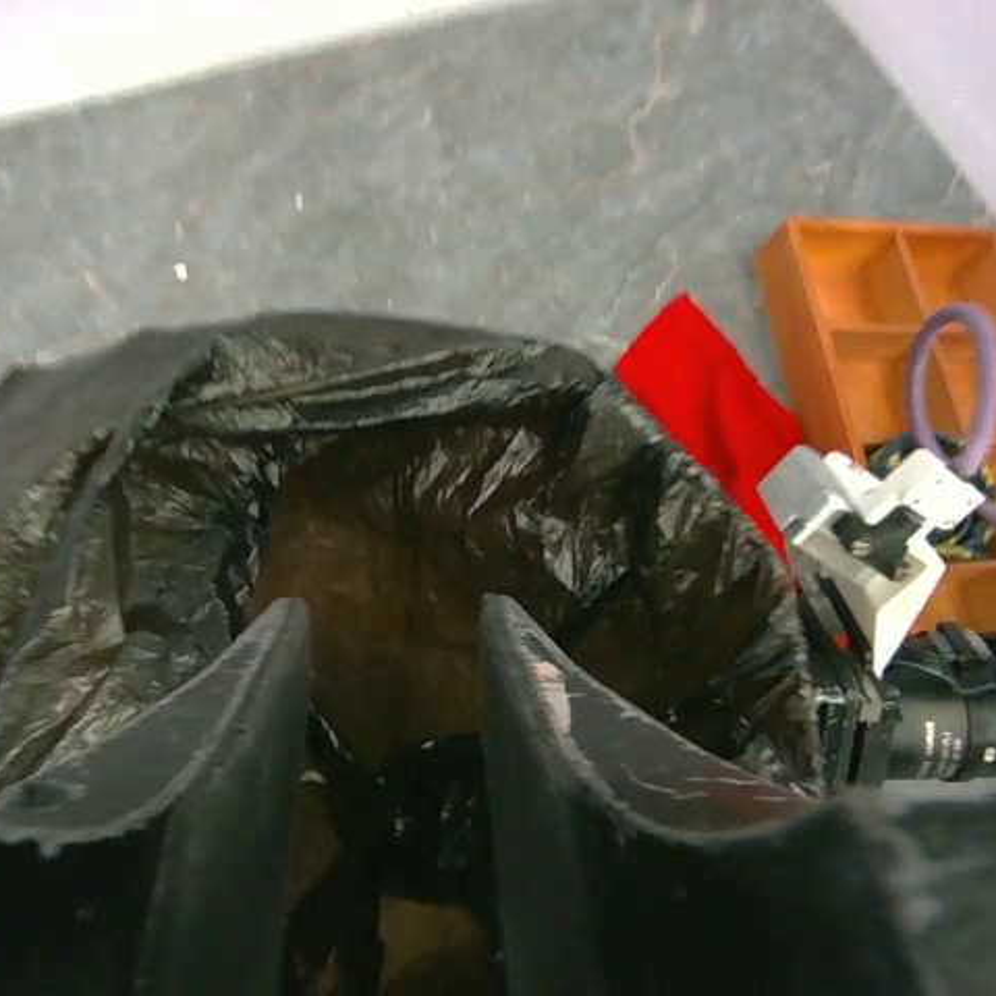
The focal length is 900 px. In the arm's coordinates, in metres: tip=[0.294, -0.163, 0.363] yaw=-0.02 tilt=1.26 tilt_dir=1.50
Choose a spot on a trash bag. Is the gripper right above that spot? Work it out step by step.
Trash bag: pixel (384, 467)
Going straight down, the gripper lands at: (289, 777)
Gap right in the picture: about 0.017 m
Gap up in the picture: about 0.082 m
Picture right, in the arm's axes = (cos(yaw), sin(yaw)) = (cos(-0.02), sin(-0.02)) = (1.000, -0.020)
Picture up, in the arm's axes = (-sin(yaw), cos(yaw)) = (0.020, 1.000)
Move = gap right * picture right + gap up * picture up = 0.017 * (1.000, -0.020) + 0.082 * (0.020, 1.000) = (0.019, 0.082) m
Target = tip + move = (0.294, -0.163) + (0.019, 0.082) = (0.313, -0.081) m
Distance to move = sqrt(0.019^2 + 0.082^2) = 0.084 m
Lined up (within 0.02 m)? 0.084 >= 0.02, so no
